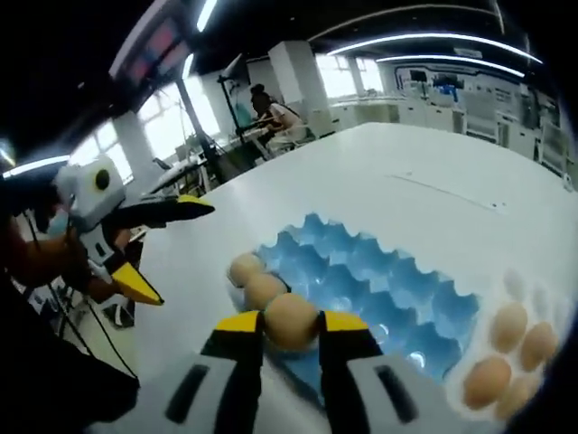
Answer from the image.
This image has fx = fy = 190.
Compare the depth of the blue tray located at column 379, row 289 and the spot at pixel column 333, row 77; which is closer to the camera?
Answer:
blue tray located at column 379, row 289
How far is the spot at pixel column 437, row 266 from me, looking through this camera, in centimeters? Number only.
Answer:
17
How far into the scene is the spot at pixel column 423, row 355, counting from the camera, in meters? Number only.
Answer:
0.09
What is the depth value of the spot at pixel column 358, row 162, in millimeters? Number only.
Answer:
455
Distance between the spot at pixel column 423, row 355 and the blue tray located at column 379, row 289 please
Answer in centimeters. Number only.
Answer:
7
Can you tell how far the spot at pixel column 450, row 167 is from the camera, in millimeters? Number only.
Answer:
318
